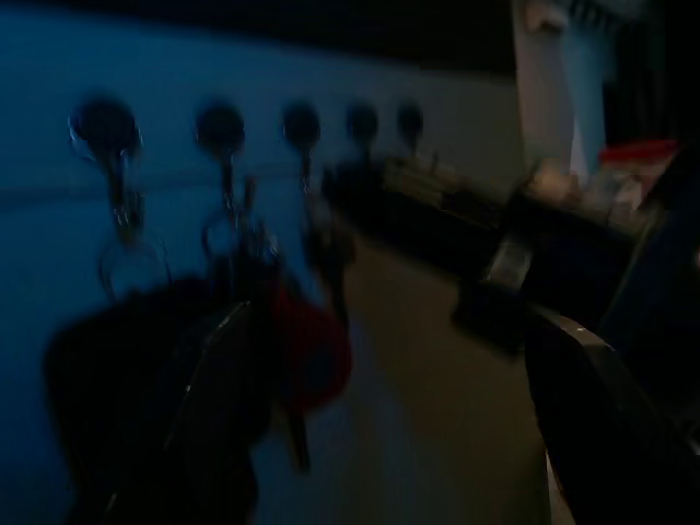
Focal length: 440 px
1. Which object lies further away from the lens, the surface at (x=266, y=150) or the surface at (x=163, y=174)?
surface at (x=266, y=150)
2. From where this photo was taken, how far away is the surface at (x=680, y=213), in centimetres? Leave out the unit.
10.3
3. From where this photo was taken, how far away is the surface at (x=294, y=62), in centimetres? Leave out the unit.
20.0
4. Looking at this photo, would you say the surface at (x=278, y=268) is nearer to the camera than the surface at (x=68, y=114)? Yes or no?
no
